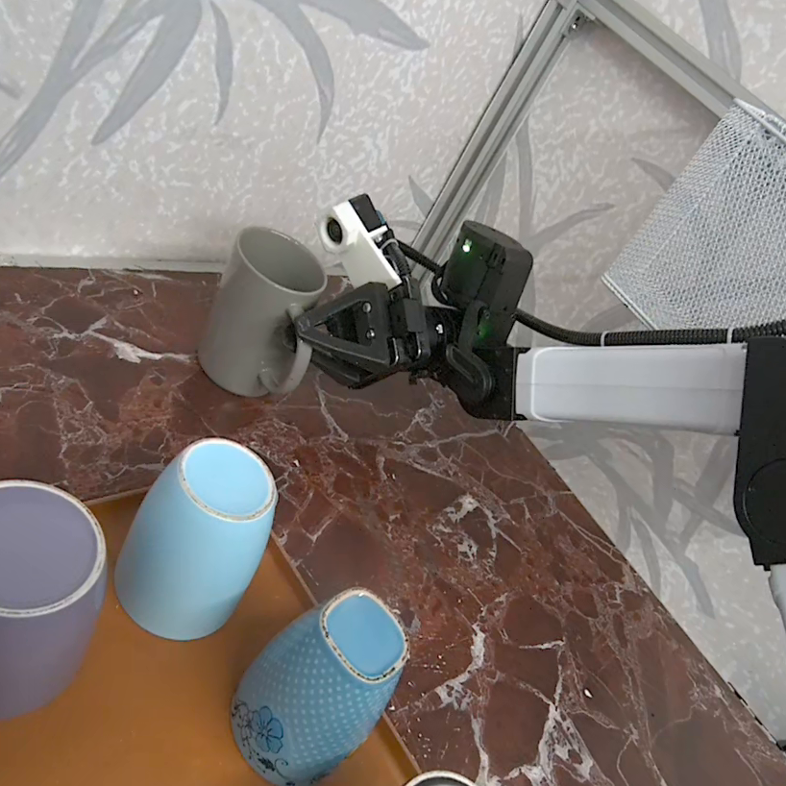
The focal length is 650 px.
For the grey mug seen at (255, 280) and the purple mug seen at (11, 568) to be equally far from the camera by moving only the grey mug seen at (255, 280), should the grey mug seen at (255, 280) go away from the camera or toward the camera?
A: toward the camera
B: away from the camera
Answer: A: toward the camera
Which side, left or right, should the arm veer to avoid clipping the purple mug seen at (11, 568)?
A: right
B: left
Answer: A: right
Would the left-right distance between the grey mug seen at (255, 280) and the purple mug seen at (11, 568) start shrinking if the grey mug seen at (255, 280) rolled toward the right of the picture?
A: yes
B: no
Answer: B: no
